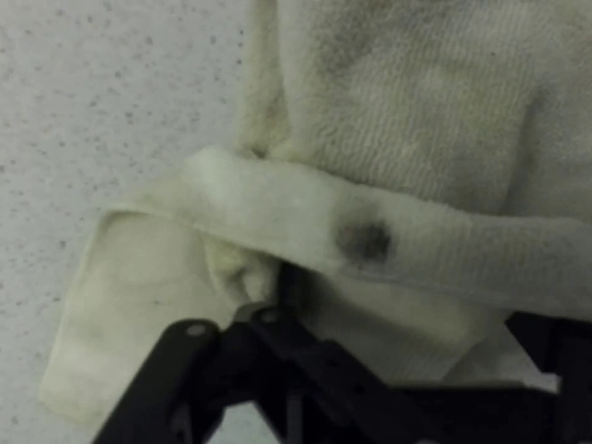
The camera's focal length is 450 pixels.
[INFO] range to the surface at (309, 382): 0.090 meters
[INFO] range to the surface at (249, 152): 0.154 meters
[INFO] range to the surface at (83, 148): 0.165 meters
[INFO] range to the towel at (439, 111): 0.136 meters
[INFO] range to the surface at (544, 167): 0.147 meters
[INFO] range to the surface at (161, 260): 0.174 meters
